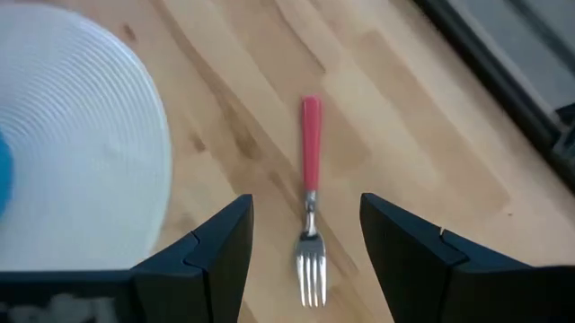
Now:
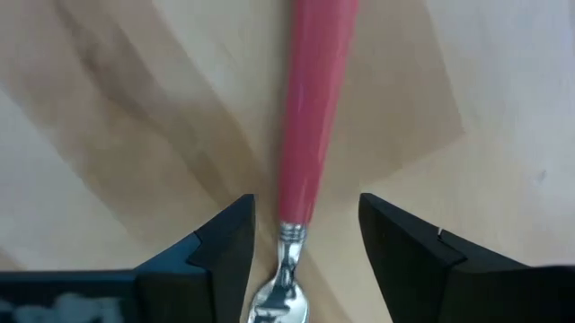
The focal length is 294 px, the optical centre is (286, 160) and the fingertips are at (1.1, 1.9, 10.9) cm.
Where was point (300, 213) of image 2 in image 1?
[314, 185]
